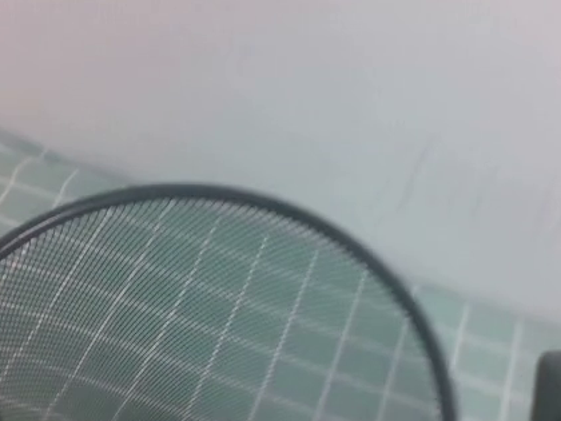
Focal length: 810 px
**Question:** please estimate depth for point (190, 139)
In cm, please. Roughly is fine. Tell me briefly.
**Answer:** From the viewpoint of this photo, point (190, 139) is 74 cm away.

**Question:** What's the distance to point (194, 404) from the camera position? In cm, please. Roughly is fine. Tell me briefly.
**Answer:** Looking through the camera, point (194, 404) is about 69 cm away.

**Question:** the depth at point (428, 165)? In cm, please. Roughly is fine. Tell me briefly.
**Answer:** Seen from the camera, point (428, 165) lies at a depth of 66 cm.

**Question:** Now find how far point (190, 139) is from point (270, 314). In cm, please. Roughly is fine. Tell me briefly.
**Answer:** The vector from point (270, 314) to point (190, 139) has a length of 17 cm.

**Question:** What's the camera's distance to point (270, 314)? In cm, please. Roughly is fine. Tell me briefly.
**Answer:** The distance from the camera to point (270, 314) is 72 cm.

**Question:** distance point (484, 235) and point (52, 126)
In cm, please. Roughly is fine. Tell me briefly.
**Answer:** Straight-line distance, point (484, 235) to point (52, 126): 42 cm.

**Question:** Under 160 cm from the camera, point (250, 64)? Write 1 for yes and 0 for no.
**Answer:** 1

